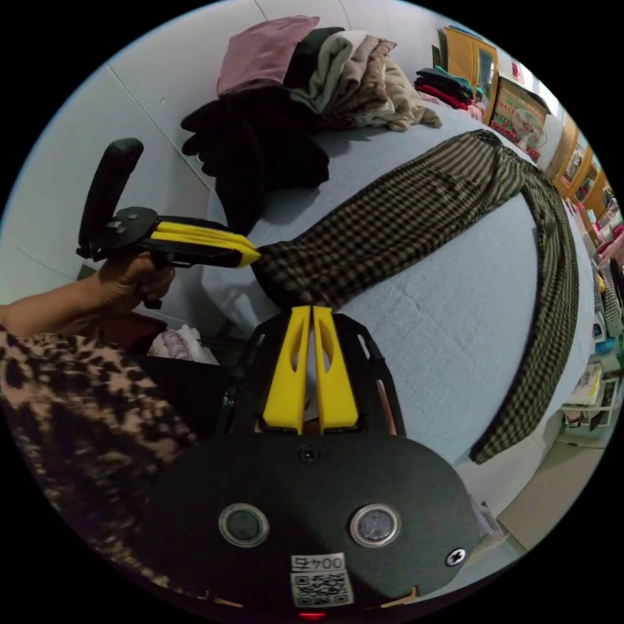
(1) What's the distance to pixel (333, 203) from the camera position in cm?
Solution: Looks like 30.9cm.
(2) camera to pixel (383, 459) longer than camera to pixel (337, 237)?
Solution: no
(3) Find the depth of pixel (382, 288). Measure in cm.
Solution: It's about 26.1cm away.
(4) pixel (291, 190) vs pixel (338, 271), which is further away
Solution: Pixel (291, 190) lies farther out.
